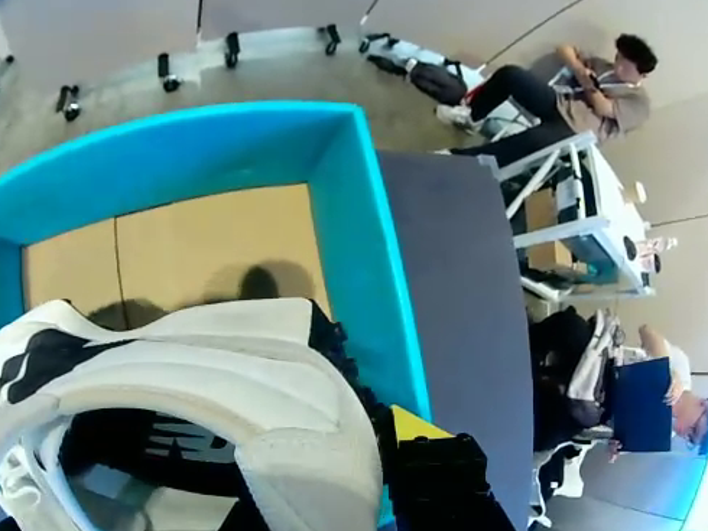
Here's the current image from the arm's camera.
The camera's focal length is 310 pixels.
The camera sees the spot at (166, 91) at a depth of 974 millimetres.
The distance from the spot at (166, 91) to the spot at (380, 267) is 1370 millimetres.
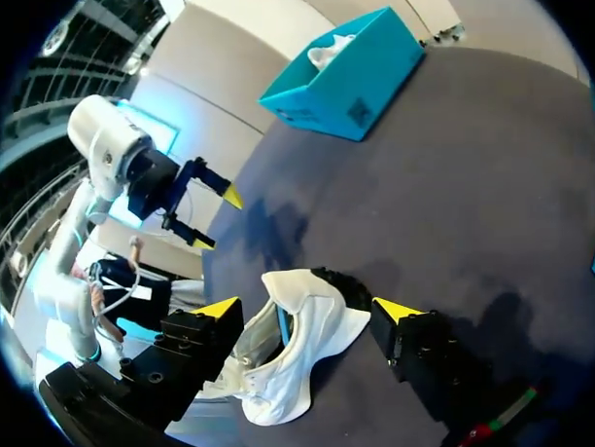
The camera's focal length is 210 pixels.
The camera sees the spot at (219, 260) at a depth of 659 millimetres.
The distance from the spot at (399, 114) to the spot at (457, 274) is 275 millimetres.
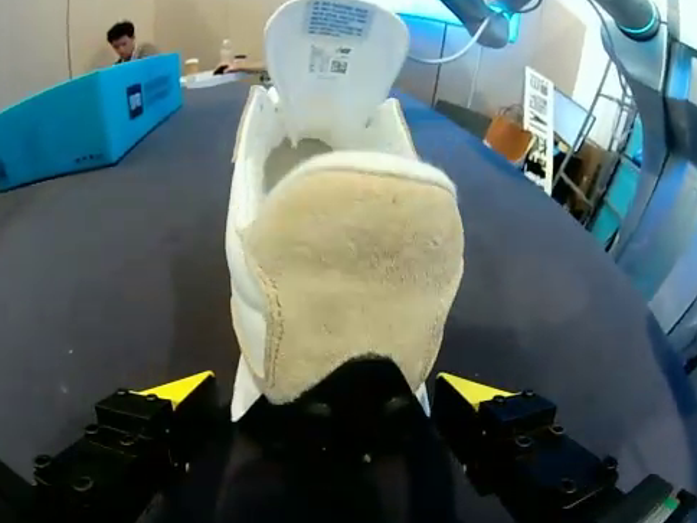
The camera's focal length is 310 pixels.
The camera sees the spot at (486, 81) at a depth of 1778 millimetres.
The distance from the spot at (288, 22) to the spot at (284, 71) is 29 millimetres.
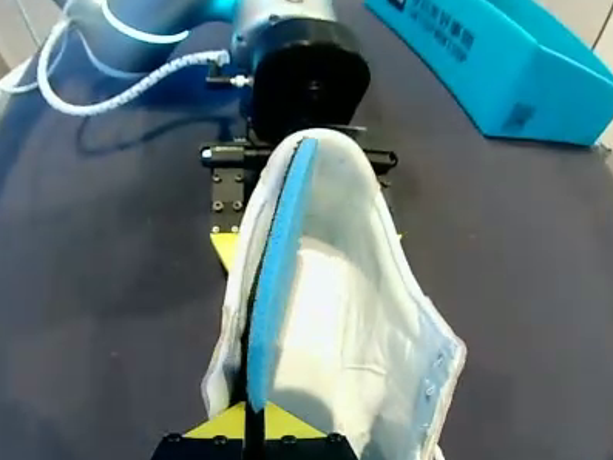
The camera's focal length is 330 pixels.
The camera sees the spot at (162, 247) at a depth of 235 millimetres.
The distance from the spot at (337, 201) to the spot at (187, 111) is 236 millimetres.
